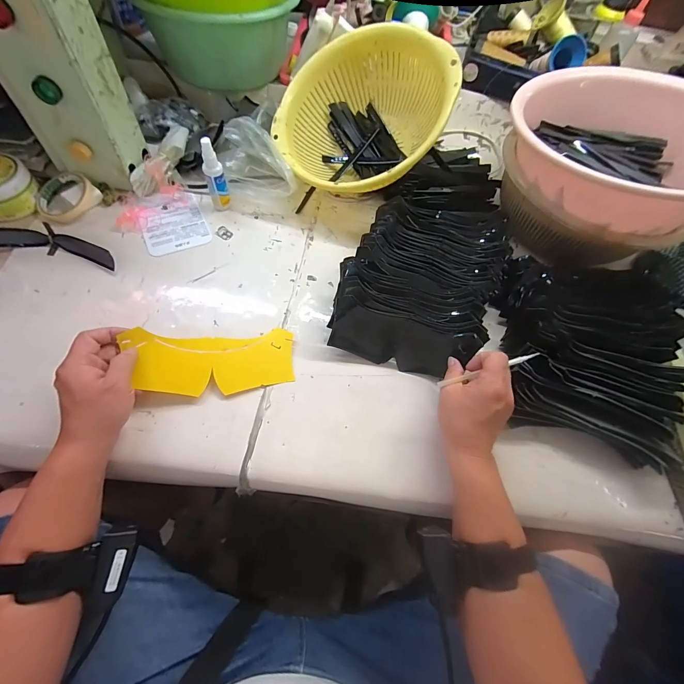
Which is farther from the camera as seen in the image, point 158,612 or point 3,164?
point 3,164

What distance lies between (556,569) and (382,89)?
0.798 meters

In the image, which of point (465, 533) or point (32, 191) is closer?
point (465, 533)

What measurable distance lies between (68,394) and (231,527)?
807 millimetres

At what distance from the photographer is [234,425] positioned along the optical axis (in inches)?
15.79

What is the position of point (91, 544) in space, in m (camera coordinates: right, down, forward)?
(-0.256, 0.207, 0.325)

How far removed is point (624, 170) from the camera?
494mm

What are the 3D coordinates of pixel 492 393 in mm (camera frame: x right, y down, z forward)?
(162, 56, 344)

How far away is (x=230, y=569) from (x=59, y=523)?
73.9 cm

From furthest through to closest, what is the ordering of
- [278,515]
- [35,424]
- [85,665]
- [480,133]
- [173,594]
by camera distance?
[278,515], [480,133], [35,424], [173,594], [85,665]

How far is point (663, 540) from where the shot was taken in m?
0.392

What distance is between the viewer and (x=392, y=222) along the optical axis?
0.470 metres

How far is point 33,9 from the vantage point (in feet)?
1.182

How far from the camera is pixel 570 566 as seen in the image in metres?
0.392

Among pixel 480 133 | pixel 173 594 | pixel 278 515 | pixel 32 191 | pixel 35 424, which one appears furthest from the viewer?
pixel 278 515

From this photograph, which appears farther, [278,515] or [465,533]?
[278,515]

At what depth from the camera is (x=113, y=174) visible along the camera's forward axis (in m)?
0.556

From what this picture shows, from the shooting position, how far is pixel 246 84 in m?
0.661

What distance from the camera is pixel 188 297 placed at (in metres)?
0.488

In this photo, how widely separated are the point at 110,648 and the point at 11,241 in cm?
61.1

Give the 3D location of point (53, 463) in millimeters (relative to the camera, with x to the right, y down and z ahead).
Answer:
(-290, 122, 320)

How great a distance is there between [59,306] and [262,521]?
2.549 feet

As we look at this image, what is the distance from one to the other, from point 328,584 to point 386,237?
0.882 meters
